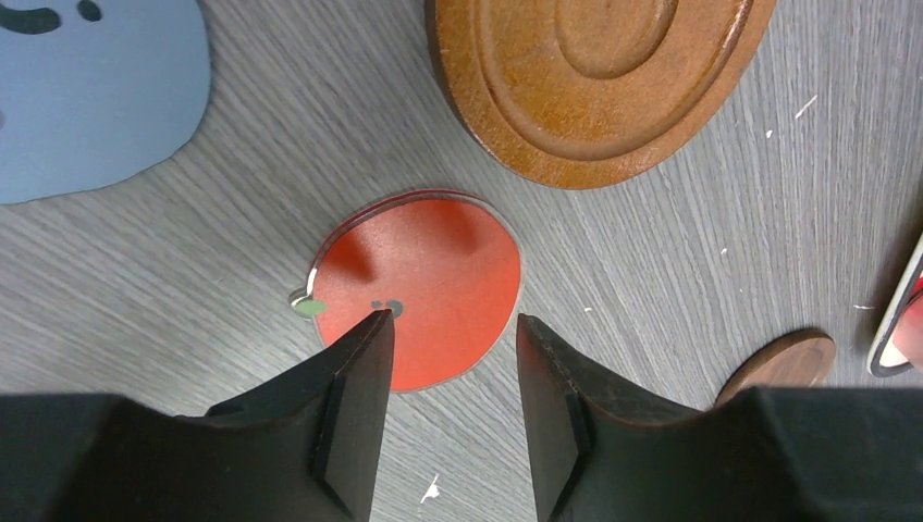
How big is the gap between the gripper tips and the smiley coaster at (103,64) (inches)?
The fingertips are 4.3 in from the smiley coaster at (103,64).
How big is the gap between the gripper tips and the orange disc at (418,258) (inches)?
The fingertips are 1.0 in from the orange disc at (418,258).
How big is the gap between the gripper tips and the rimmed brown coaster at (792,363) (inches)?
The fingertips are 10.2 in from the rimmed brown coaster at (792,363).
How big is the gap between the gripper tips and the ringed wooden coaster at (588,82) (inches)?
The fingertips are 3.3 in from the ringed wooden coaster at (588,82).
